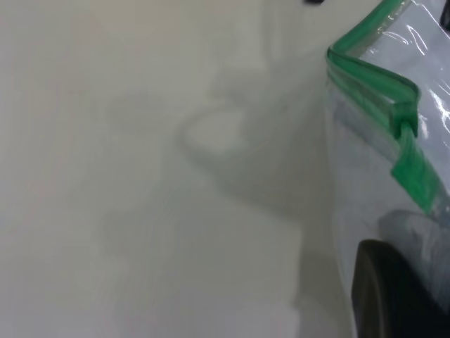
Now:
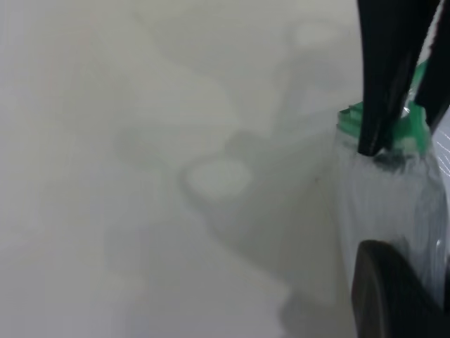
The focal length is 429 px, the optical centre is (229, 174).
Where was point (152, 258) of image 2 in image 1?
[122, 215]
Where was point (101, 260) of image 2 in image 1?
[69, 225]
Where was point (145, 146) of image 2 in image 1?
[101, 101]
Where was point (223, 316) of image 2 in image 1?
[201, 263]
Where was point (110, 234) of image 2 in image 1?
[75, 197]
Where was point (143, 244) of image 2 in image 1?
[110, 203]
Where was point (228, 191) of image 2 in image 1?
[193, 137]
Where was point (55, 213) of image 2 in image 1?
[15, 183]
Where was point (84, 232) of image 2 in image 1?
[47, 199]
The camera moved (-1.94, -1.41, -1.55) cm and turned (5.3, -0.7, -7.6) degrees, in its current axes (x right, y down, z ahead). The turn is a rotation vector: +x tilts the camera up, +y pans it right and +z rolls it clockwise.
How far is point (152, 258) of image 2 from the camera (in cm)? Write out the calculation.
Same point in image 1: (122, 215)
Lens distortion: small
Corrected for the turn = (122, 215) rotated by (-5.3, 0.7, 7.6) degrees = (119, 241)
Disparity in x = 119 - 152 = -33 px
Pixels from centre = 119 - 229 = -110 px
Depth = (focal length * move right - pixels from centre * move ahead) / disparity = (429 * (-1.94) - (-110) * (-1.55)) / (-33) = (-832.26 - 170.5) / (-33) = -1002.76 / (-33) = 30.4 cm
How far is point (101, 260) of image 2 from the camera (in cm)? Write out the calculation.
Same point in image 1: (69, 225)
Lens distortion: small
Corrected for the turn = (69, 225) rotated by (-5.3, 0.7, 7.6) degrees = (65, 244)
Disparity in x = 65 - 101 = -36 px
Pixels from centre = 65 - 229 = -164 px
Depth = (focal length * move right - pixels from centre * move ahead) / disparity = (429 * (-1.94) - (-164) * (-1.55)) / (-36) = (-832.26 - 254.2) / (-36) = -1086.46 / (-36) = 30.2 cm
